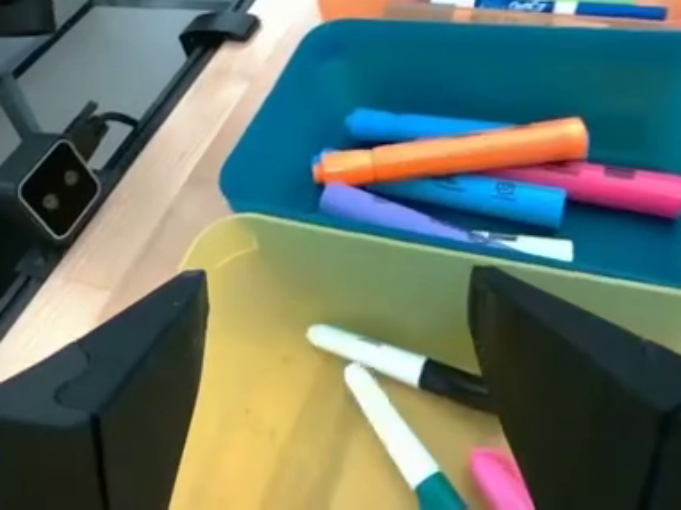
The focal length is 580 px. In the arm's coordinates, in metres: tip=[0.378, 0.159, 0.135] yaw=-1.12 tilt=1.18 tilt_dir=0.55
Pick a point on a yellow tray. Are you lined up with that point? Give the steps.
Yellow tray: at (284, 453)
Spot straight below the gripper: below the image
Gap right in the image ≈ -0.043 m
Gap up in the image ≈ 0.024 m
Image right, in the arm's axes = (cos(yaw), sin(yaw)) = (cos(-1.12), sin(-1.12)) = (0.436, -0.900)
Image up, in the arm's axes = (-sin(yaw), cos(yaw)) = (0.900, 0.436)
Move = gap right × image right + gap up × image up = -0.043 × (0.436, -0.900) + 0.024 × (0.900, 0.436) = (0.003, 0.049) m
New position = tip + move = (0.378, 0.159) + (0.003, 0.049) = (0.381, 0.208) m
Distance to move = √(0.003² + 0.049²) = 0.049 m
Lined up (within 0.02 m)? 0.049 ≥ 0.02, so no
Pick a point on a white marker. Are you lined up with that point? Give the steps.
White marker: at (423, 475)
Spot straight below the gripper: below the image
Gap right in the image ≈ 0.009 m
Gap up in the image ≈ 0.009 m
Image right, in the arm's axes = (cos(yaw), sin(yaw)) = (cos(-1.12), sin(-1.12)) = (0.436, -0.900)
Image up, in the arm's axes = (-sin(yaw), cos(yaw)) = (0.900, 0.436)
Move = gap right × image right + gap up × image up = 0.009 × (0.436, -0.900) + 0.009 × (0.900, 0.436) = (0.012, -0.004) m
New position = tip + move = (0.378, 0.159) + (0.012, -0.004) = (0.390, 0.155) m
Distance to move = √(0.012² + (-0.004)²) = 0.013 m
Lined up (within 0.02 m)? 0.013 < 0.02, so yes
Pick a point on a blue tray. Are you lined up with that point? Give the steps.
Blue tray: at (656, 84)
Spot straight below the gripper: below the image
Gap right in the image ≈ 0.137 m
Gap up in the image ≈ 0.145 m
Image right, in the arm's axes = (cos(yaw), sin(yaw)) = (cos(-1.12), sin(-1.12)) = (0.436, -0.900)
Image up, in the arm's axes = (-sin(yaw), cos(yaw)) = (0.900, 0.436)
Move = gap right × image right + gap up × image up = 0.137 × (0.436, -0.900) + 0.145 × (0.900, 0.436) = (0.190, -0.060) m
New position = tip + move = (0.378, 0.159) + (0.190, -0.060) = (0.568, 0.099) m
Distance to move = √(0.190² + (-0.060)²) = 0.199 m
Lined up (within 0.02 m)? 0.199 ≥ 0.02, so no
